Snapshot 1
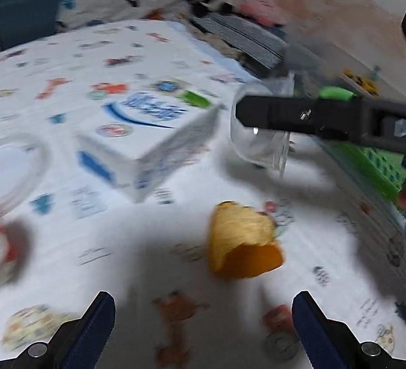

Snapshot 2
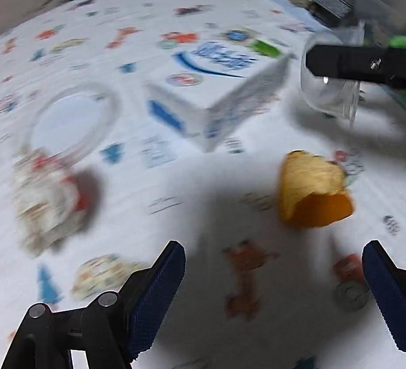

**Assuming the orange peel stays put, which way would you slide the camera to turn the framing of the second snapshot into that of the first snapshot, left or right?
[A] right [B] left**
[A]

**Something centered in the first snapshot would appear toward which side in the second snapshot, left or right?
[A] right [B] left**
[A]

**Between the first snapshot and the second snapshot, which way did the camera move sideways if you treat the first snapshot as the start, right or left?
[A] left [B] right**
[A]

